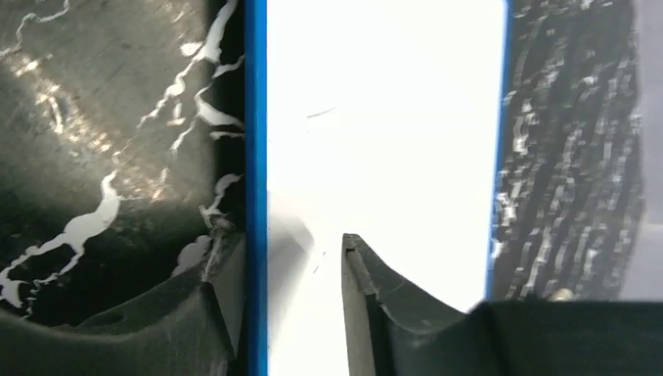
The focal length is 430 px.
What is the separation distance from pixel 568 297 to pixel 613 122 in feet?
0.774

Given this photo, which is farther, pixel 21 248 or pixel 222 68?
pixel 222 68

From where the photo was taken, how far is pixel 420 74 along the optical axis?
0.714 ft

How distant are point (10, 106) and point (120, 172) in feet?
0.101

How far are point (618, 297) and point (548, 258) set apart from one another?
43.0cm

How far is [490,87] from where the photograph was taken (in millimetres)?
278

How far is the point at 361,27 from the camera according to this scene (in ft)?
0.595

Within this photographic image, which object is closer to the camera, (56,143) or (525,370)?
(525,370)

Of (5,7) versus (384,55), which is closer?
(5,7)

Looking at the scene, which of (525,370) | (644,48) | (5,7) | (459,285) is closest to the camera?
(525,370)

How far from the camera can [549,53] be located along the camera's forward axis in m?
0.358

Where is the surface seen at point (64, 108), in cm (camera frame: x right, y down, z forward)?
(-7.0, -2.1, 10.7)

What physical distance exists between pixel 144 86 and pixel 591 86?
477 millimetres

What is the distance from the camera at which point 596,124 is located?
49.2 cm

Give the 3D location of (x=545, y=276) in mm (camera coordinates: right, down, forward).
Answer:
(208, 86, 418)

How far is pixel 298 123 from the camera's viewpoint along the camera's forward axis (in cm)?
16.2

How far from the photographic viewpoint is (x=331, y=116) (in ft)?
0.573

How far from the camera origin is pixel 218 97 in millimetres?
140

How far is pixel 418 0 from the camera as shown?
20.8 centimetres

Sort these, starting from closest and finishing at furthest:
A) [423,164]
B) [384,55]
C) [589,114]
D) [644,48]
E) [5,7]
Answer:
[5,7] < [384,55] < [423,164] < [589,114] < [644,48]

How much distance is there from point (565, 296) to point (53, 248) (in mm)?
512

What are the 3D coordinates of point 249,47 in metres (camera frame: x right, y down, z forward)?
(-0.028, -0.048, 0.143)

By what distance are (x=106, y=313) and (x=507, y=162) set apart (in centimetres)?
30.0
